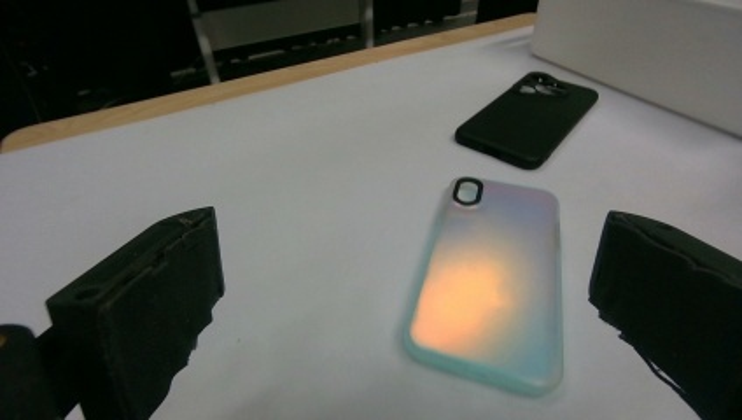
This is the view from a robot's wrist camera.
> open gripper how much for the case, in mm? Digits only.
78
